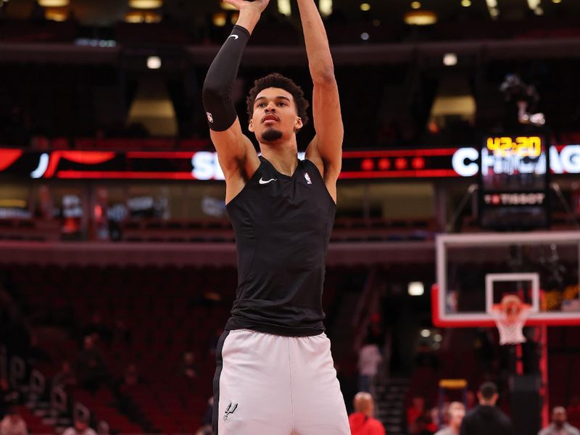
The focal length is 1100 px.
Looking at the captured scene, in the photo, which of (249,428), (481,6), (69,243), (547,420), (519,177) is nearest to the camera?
(249,428)

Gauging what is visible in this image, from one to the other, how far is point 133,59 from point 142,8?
4629 mm

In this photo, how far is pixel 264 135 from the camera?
4105 millimetres

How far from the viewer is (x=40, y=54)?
29078mm

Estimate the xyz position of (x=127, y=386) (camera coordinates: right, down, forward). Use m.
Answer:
(-3.06, 3.17, 20.61)

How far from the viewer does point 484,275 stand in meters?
13.7

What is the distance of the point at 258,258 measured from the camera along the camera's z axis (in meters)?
3.94

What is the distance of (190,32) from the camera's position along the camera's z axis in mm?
31453

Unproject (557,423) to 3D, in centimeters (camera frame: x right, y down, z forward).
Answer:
(323, 249, 1323)

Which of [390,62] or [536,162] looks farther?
[390,62]

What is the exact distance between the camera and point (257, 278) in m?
3.93

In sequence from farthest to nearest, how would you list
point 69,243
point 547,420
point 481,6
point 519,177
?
point 481,6 > point 69,243 > point 547,420 > point 519,177

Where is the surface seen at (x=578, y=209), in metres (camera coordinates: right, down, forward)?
(7.13, -0.19, 27.11)

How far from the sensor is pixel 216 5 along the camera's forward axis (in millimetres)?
32812

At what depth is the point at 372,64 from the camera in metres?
30.1

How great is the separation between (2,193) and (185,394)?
1134 centimetres

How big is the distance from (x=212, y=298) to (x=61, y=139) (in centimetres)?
542

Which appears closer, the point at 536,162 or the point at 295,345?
the point at 295,345

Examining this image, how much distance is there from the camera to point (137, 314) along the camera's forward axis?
82.4 ft

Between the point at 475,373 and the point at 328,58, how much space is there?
17172 millimetres

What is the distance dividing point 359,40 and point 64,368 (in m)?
13.9

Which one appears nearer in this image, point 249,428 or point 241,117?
point 249,428

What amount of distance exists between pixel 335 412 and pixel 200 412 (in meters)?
16.1
